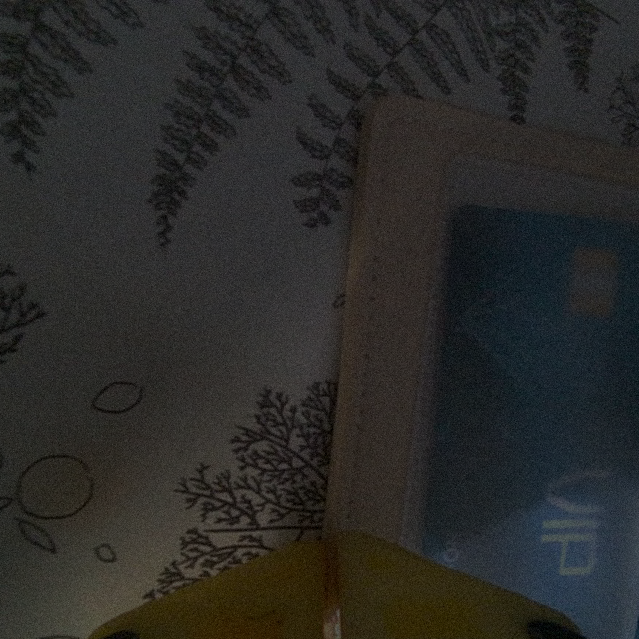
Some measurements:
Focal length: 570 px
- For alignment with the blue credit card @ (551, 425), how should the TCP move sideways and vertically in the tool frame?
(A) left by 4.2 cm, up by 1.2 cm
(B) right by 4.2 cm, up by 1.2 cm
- B
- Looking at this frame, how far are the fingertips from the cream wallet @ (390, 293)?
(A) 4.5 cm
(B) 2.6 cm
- A
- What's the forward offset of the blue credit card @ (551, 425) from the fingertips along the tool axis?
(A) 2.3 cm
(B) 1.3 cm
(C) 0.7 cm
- A
